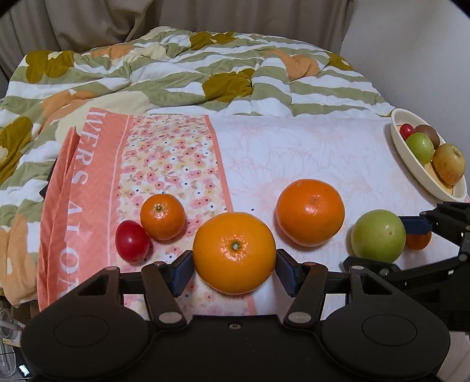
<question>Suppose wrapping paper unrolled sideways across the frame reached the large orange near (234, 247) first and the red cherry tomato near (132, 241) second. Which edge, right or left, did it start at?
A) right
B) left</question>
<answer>A</answer>
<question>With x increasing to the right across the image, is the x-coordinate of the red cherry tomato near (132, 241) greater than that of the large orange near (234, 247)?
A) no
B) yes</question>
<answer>A</answer>
